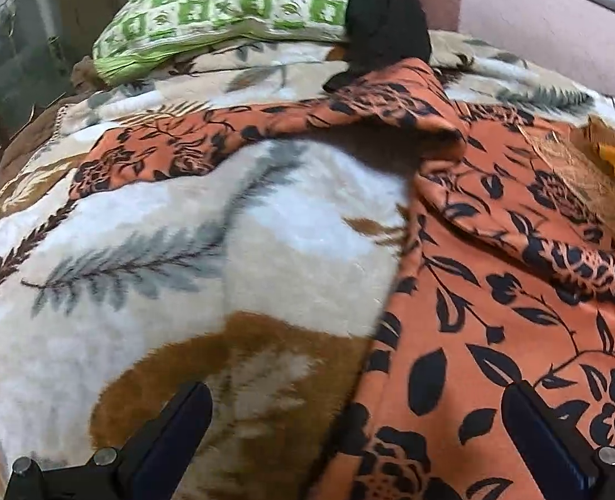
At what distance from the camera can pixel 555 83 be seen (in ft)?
1.208

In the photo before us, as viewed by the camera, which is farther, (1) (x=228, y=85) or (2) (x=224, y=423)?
(1) (x=228, y=85)

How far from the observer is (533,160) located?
0.864ft

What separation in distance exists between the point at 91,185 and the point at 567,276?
39.2cm

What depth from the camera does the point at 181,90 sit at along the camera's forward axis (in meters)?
0.413

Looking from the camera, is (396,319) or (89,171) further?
(89,171)

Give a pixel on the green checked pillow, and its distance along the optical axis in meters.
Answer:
(239, 1), 0.371 meters

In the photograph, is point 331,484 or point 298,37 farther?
point 298,37

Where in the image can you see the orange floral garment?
(551,347)

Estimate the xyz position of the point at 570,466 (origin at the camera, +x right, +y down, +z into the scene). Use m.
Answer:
(0.061, 0.051, 0.050)

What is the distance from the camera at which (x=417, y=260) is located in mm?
189

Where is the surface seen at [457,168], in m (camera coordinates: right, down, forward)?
(0.116, -0.067, 0.247)

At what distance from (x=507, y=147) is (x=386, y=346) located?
24.5cm

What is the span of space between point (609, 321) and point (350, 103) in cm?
21.5

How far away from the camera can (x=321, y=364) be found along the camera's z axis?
0.149m

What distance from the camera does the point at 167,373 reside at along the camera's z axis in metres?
0.154

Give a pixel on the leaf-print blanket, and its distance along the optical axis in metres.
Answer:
(161, 247), 0.216 metres

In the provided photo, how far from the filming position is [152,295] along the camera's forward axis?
0.189 m

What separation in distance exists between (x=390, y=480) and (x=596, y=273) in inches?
6.55

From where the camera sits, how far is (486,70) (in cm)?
38.8
